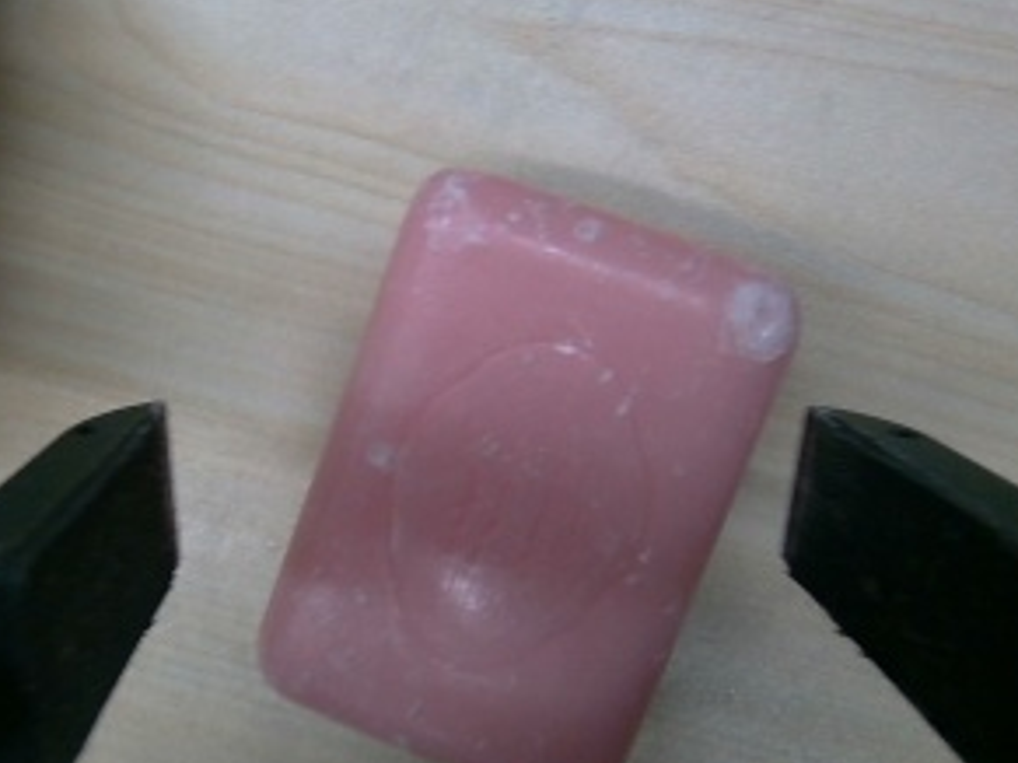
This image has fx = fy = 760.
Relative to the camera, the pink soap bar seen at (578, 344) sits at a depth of 95 mm.
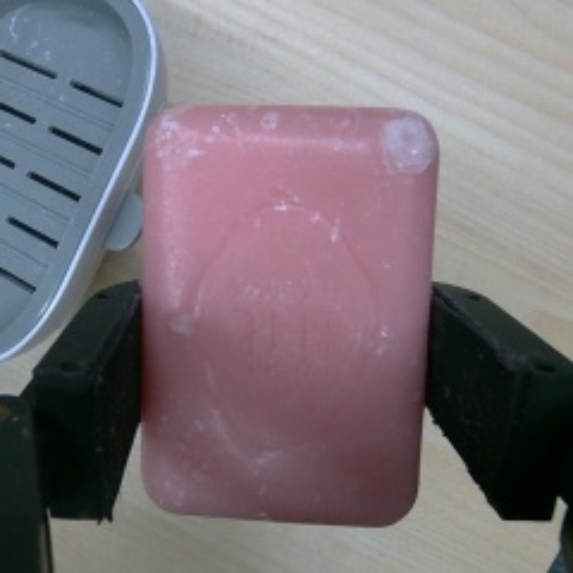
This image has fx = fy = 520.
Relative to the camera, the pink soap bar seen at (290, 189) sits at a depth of 82 mm.
